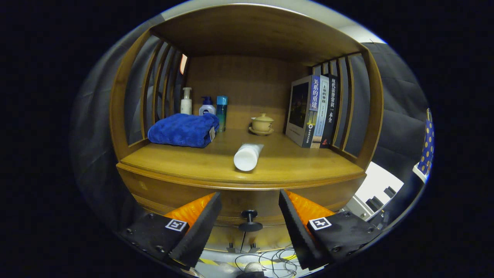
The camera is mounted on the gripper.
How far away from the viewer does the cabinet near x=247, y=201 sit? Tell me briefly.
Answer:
Close to 17.9 centimeters.
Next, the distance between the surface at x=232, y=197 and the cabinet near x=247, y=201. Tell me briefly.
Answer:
2.4 centimeters
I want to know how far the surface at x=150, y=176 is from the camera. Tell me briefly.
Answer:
The depth is 15.7 centimeters.
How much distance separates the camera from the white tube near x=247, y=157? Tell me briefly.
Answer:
Looks like 19.8 centimeters.
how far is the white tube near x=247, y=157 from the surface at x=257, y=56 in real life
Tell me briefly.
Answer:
Around 51.6 centimeters, point to point.
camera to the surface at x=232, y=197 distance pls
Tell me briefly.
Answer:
That's 17.4 centimeters.
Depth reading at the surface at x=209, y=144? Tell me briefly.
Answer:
Approximately 32.2 centimeters.
